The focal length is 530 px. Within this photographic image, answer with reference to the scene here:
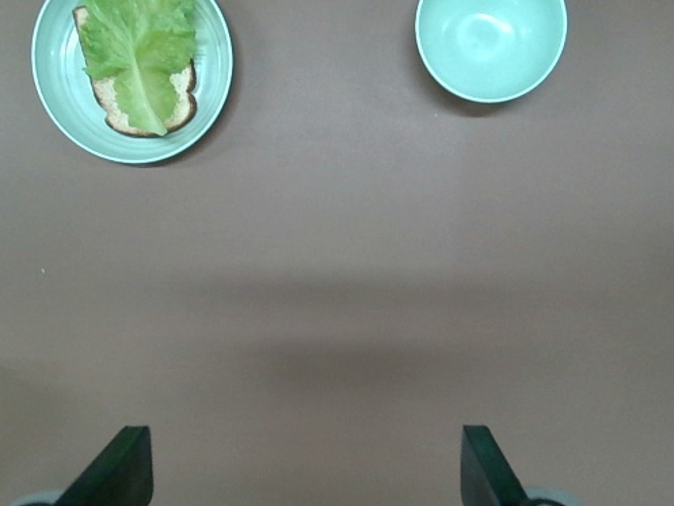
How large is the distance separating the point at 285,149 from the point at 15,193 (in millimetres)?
291

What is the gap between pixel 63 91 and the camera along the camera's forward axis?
52.1 cm

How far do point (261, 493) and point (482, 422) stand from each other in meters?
0.253

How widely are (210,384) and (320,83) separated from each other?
1.104 feet

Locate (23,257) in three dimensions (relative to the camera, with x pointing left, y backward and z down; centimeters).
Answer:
(33.5, -56.0, 0.4)

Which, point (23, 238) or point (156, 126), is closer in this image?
point (156, 126)

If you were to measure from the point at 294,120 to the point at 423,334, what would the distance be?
0.257m

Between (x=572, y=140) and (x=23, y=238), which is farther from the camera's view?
(x=23, y=238)

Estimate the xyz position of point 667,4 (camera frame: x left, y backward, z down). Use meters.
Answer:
(-0.321, -0.497, -0.241)

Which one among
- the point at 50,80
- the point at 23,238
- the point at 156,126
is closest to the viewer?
the point at 156,126

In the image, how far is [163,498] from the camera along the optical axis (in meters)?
0.589

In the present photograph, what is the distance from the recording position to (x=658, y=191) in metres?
0.521

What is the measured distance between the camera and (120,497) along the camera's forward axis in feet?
0.429

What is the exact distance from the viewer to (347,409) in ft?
1.852

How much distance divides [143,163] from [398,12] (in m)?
0.299

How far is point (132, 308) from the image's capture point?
56.2cm

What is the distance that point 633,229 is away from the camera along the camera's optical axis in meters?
0.527

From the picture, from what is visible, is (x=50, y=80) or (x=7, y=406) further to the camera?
(x=7, y=406)

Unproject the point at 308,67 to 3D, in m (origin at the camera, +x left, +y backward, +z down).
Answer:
(0.029, -0.521, -0.186)

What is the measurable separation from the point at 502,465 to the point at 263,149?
0.451 meters

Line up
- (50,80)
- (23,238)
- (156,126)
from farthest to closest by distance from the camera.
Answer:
1. (23,238)
2. (50,80)
3. (156,126)

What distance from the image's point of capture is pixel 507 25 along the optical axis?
493mm

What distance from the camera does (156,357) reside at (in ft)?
1.863
